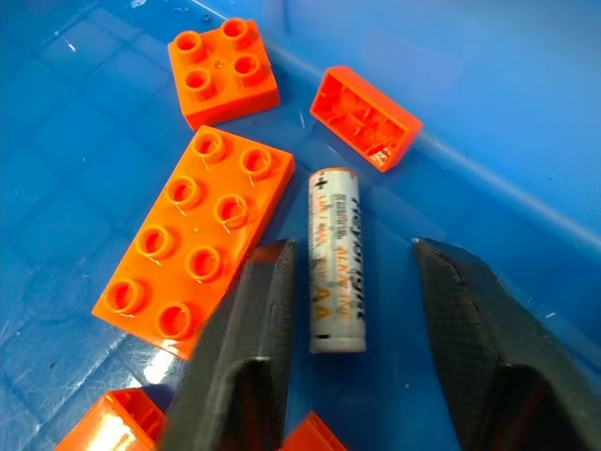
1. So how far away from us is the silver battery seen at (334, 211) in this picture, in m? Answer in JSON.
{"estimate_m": 0.101}
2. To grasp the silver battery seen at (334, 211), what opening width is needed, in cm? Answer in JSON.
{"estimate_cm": 1.4}
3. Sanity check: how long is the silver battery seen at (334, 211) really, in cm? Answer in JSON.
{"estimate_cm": 4.9}
